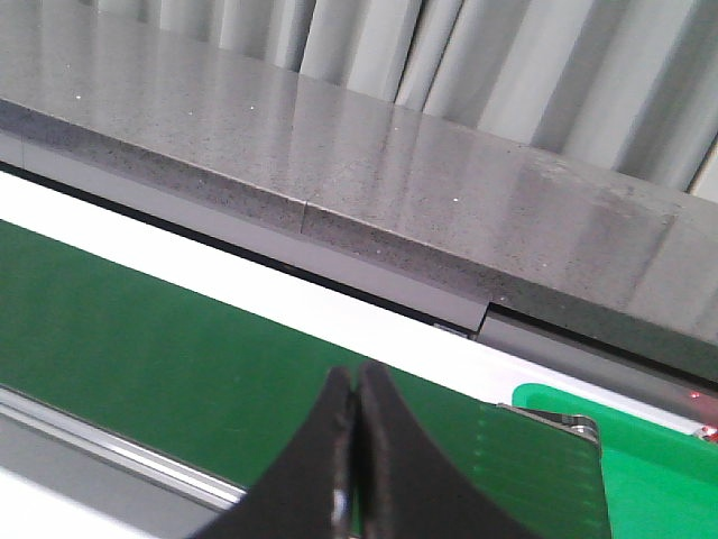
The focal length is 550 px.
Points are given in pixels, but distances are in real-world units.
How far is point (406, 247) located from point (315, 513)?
0.528m

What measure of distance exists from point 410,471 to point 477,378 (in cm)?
50.5

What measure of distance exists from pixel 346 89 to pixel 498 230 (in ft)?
2.018

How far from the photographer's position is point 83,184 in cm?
66.6

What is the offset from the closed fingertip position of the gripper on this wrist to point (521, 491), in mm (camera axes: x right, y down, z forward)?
(102, 116, 236)

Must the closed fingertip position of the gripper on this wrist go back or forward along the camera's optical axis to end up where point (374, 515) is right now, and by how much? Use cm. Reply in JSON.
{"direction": "back", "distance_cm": 3.4}

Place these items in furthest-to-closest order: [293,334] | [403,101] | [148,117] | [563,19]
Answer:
[403,101] > [563,19] > [148,117] > [293,334]

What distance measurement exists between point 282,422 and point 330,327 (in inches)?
8.69

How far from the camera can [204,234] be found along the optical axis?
2.140ft

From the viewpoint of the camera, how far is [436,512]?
6.5 centimetres

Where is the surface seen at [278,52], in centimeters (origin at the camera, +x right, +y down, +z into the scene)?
(-16.2, -43.3, 117.8)

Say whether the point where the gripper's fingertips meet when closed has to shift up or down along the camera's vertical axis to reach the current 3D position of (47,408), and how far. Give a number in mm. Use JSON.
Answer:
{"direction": "down", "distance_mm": 56}

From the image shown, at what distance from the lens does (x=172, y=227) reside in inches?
25.97

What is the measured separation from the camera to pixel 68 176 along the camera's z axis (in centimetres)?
66.7

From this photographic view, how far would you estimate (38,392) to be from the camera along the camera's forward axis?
1.086 feet

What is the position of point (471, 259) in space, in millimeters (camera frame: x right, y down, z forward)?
(121, 4, 576)

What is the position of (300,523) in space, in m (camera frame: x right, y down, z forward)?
(-0.006, 0.030, 0.063)

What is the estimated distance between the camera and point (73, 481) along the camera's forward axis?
1.138ft

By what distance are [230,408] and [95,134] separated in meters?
0.421

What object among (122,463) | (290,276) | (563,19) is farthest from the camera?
(563,19)

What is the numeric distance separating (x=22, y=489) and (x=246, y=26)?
1057mm

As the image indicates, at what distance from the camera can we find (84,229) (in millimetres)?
610

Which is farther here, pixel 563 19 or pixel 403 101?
pixel 403 101

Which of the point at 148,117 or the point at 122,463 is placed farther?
the point at 148,117

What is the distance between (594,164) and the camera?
3.627ft

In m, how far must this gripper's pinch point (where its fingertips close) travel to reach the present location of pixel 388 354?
0.447
